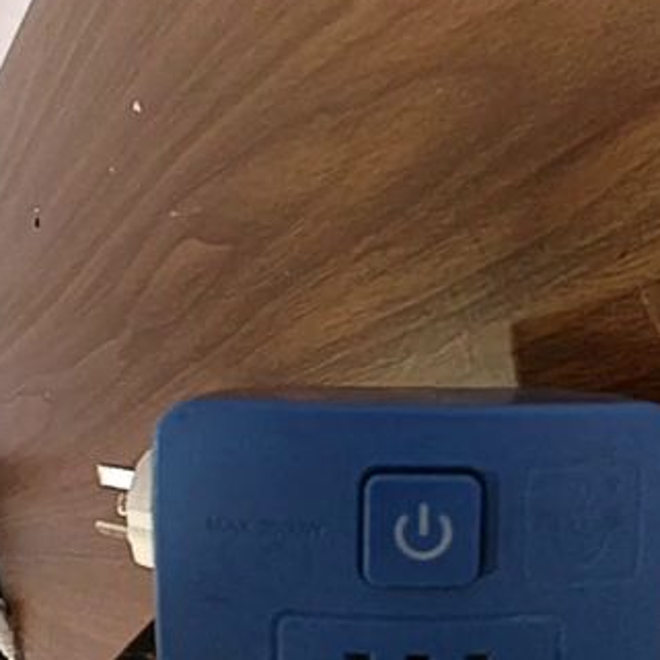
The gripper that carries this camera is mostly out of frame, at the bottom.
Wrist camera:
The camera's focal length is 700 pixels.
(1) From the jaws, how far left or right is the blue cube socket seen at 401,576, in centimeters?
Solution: Left by 0.1 cm
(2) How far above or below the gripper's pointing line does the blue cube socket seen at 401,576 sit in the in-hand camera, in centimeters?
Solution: Up by 3.1 cm
